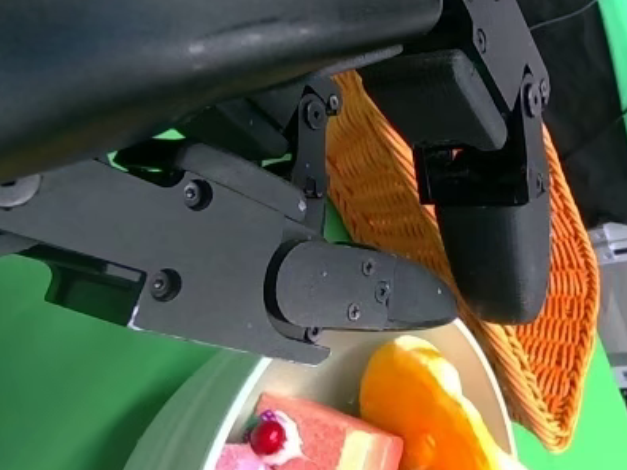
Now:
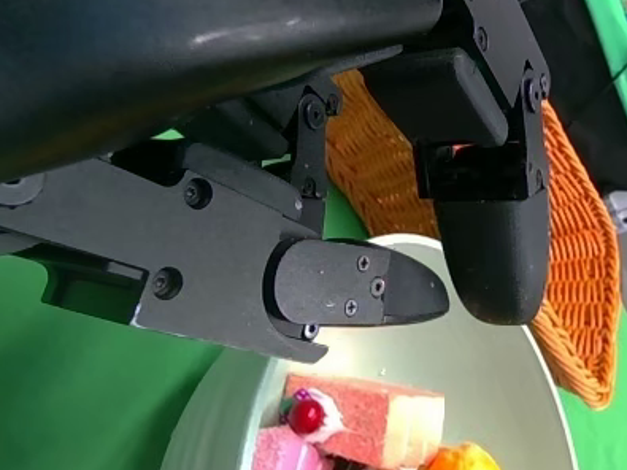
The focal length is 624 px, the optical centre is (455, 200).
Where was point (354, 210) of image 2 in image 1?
[347, 229]
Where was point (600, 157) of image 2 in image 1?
[600, 187]
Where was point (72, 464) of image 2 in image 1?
[35, 460]
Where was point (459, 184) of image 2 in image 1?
moved
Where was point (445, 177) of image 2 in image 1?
moved
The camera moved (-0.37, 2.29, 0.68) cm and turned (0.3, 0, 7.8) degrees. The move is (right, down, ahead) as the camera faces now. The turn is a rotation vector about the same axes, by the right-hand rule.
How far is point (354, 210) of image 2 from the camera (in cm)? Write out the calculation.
Same point in image 1: (347, 229)
Lens distortion: small
With the camera's turn undone = (347, 229) rotated by (-0.3, 0, -7.8) degrees = (352, 247)
Shift in y = 247 − 210 = 37 px
Pixels from centre = 247 − 200 = 47 px
Depth = (focal length × move down − pixels from centre × move ahead) ÷ shift = (624 × 2.29 − 47 × 0.68) ÷ 37 = (1428.96 − 31.96) ÷ 37 = 1397 ÷ 37 = 37.8 cm
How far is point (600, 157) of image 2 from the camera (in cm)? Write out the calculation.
Same point in image 1: (600, 187)
Lens distortion: small
With the camera's turn undone = (600, 187) rotated by (-0.3, 0, -7.8) degrees = (597, 171)
Shift in y = 171 − 157 = 14 px
Pixels from centre = 171 − 200 = -29 px
Depth = (focal length × move down − pixels from centre × move ahead) ÷ shift = (624 × 2.29 − (-29) × 0.68) ÷ 14 = (1428.96 − (-19.72)) ÷ 14 = 1448.68 ÷ 14 = 103.5 cm
